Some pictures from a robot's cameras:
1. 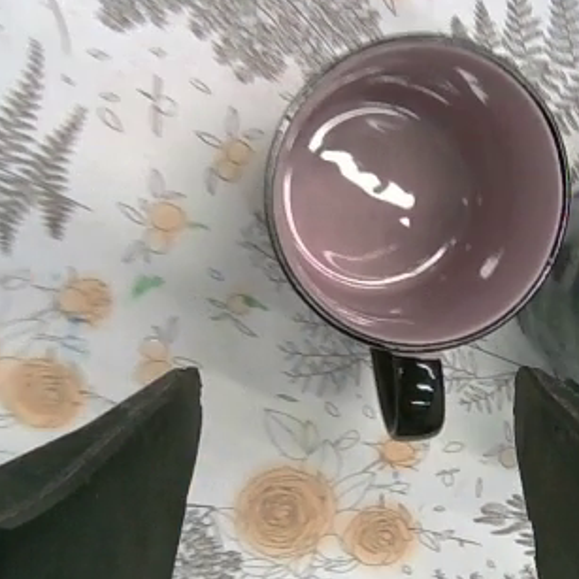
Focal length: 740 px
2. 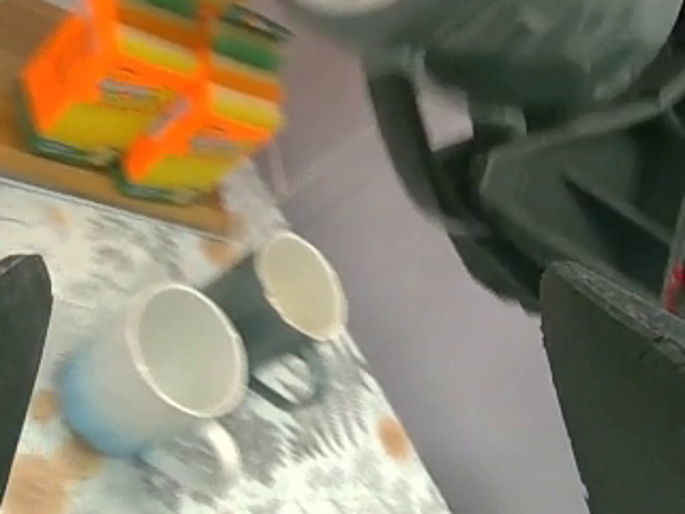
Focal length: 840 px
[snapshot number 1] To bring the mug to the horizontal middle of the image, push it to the left.
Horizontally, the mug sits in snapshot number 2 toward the left.
